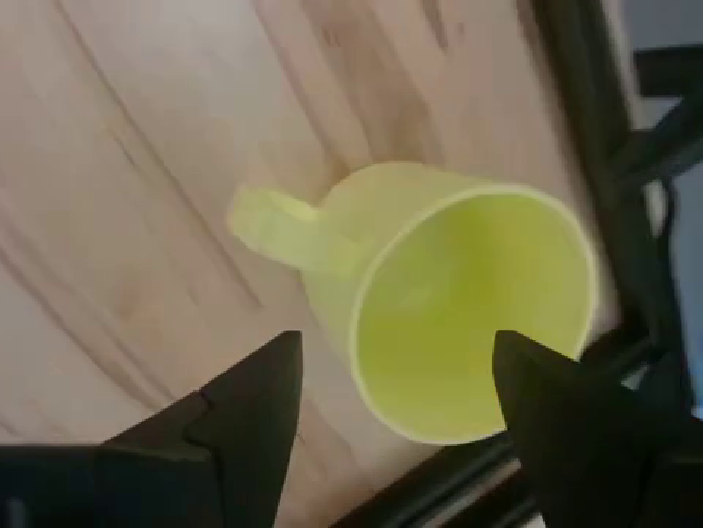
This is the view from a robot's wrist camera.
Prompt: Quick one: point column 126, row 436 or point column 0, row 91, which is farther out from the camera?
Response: point column 0, row 91

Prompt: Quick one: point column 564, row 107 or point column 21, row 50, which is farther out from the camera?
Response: point column 564, row 107

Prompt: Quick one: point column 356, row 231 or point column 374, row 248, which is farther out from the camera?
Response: point column 356, row 231

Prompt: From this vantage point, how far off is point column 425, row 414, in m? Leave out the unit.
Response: 0.165

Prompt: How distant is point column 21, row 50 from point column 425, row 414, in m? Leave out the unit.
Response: 0.190

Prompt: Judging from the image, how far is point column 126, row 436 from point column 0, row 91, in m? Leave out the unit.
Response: 0.164

